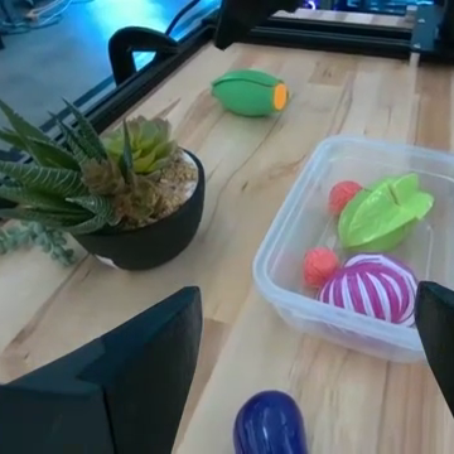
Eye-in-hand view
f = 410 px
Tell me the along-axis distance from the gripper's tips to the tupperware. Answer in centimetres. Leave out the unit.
19.0
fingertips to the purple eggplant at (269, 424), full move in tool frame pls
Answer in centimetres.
left by 1.0, down by 9.6, forward by 5.3
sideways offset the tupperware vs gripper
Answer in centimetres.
right by 11.9
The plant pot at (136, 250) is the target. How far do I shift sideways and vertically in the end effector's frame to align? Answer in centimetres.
left by 9.7, down by 4.7
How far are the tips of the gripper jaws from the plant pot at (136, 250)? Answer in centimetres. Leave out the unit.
18.3
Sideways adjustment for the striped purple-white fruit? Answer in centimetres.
right by 4.7
